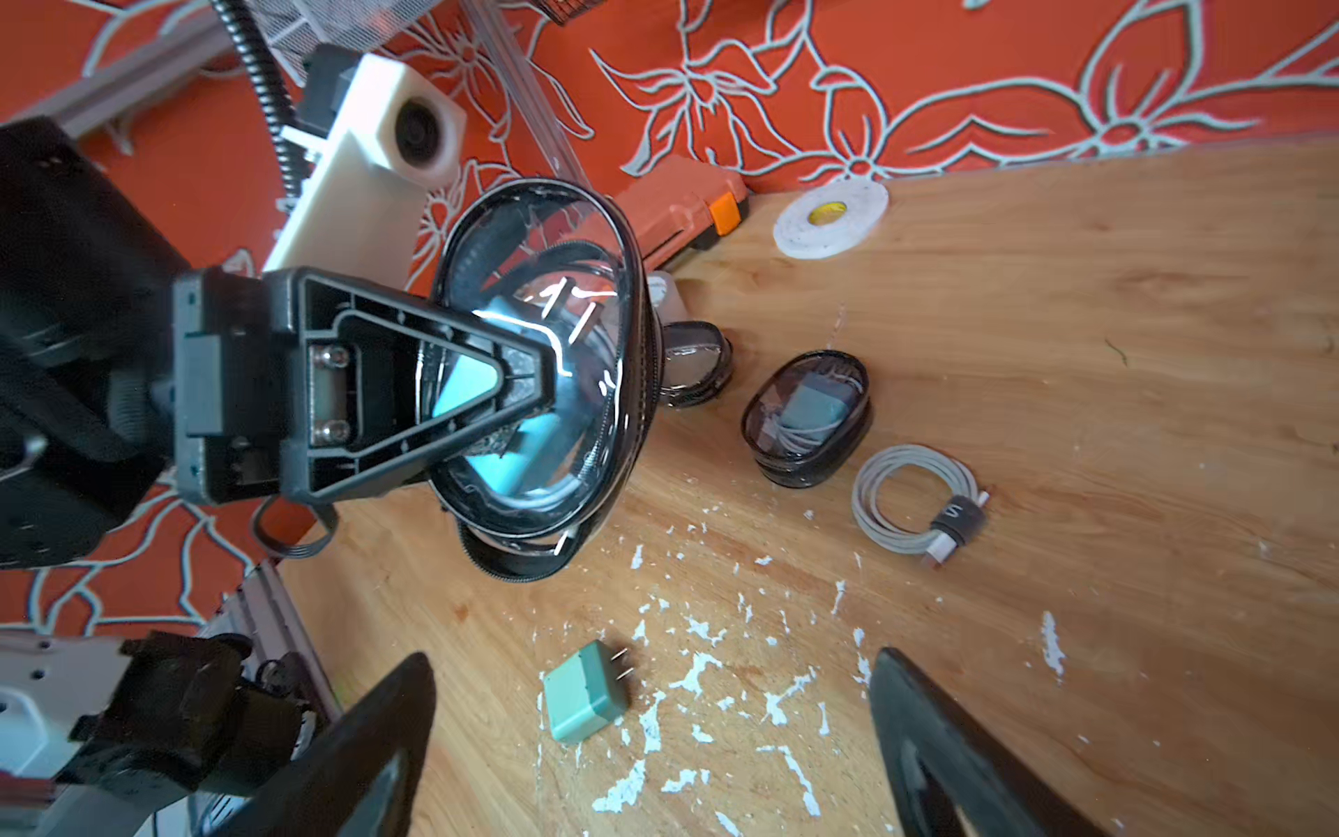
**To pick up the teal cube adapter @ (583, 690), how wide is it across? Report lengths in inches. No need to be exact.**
2 inches

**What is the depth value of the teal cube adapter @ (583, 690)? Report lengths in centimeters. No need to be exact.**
30 centimeters

